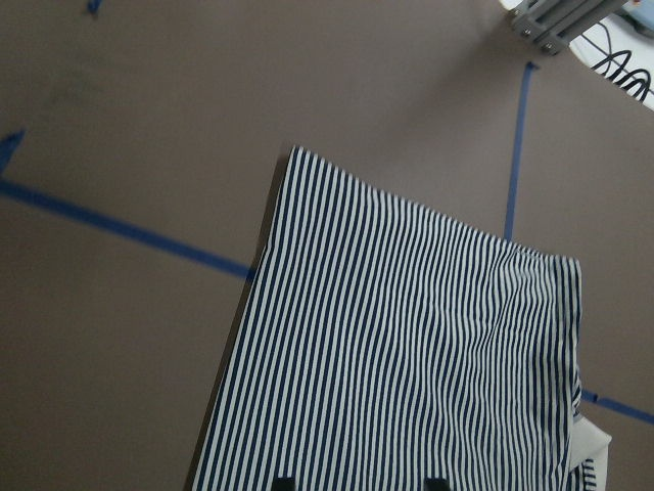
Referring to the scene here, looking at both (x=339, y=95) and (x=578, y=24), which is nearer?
(x=339, y=95)

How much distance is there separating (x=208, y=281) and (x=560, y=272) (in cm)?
34.7

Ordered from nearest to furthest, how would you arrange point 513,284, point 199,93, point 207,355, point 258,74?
point 207,355, point 199,93, point 258,74, point 513,284

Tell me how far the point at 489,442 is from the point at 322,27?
389 millimetres

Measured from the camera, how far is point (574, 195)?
51.6cm

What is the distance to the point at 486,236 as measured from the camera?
448 mm

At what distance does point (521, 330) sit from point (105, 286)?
35.2 centimetres

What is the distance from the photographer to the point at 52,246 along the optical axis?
0.298m

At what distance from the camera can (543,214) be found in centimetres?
48.8

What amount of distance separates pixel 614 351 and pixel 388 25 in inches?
15.73

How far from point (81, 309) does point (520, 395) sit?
361 mm

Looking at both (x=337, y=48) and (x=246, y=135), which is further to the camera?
(x=337, y=48)

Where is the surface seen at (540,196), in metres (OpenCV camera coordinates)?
(0.220, -0.053, 0.493)

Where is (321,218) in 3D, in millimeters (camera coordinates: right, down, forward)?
(-5, -24, 378)

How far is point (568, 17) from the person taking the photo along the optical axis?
50.0cm

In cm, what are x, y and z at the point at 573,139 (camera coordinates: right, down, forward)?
(27.9, -12.3, 53.8)

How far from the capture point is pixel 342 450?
1.122 feet

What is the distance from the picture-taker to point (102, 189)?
0.319 meters

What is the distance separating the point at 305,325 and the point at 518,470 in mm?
226

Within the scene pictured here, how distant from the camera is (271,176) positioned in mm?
373

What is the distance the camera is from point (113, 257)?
312 millimetres

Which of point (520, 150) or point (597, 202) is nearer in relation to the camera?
point (520, 150)

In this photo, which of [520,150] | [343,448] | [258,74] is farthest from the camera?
[520,150]
